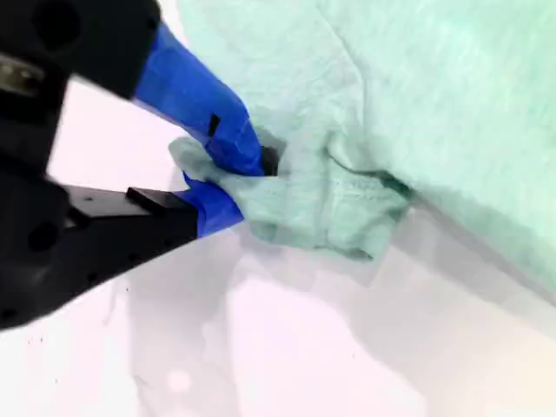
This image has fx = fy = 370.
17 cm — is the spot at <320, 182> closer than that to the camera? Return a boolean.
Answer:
True
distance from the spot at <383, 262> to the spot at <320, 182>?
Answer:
3.0 cm
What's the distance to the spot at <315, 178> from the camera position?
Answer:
9.6 cm
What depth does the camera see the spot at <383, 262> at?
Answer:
10.2 cm
